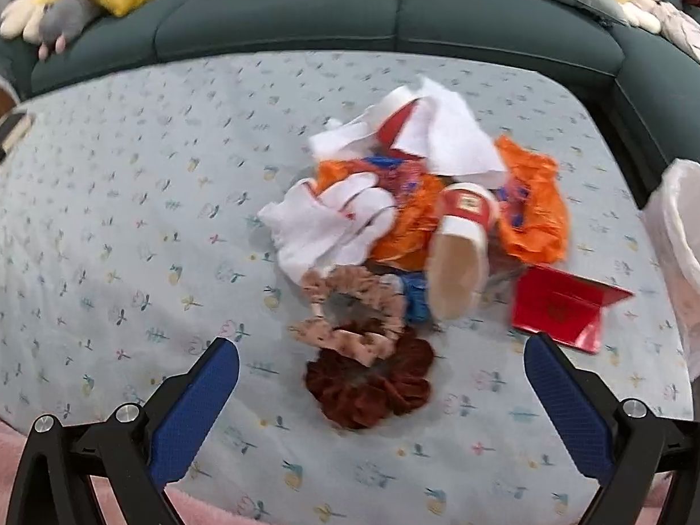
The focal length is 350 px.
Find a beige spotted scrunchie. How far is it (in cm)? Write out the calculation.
Pixel: (356, 281)
Edge pixels: (304, 293), (402, 331)
Size in pixels = sqrt((402 - 304)**2 + (331 - 293)**2) = 105 px
Real size ~ 7.1 cm
Depth = focal length * real size / size in pixels = 350 * 7.1 / 105 = 23.7 cm
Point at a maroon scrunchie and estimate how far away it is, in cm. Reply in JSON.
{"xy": [356, 397], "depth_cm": 20.6}
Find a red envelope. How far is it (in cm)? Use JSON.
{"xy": [562, 305], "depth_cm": 26.7}
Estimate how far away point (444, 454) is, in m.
0.20
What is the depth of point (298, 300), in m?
0.27
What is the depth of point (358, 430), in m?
0.21
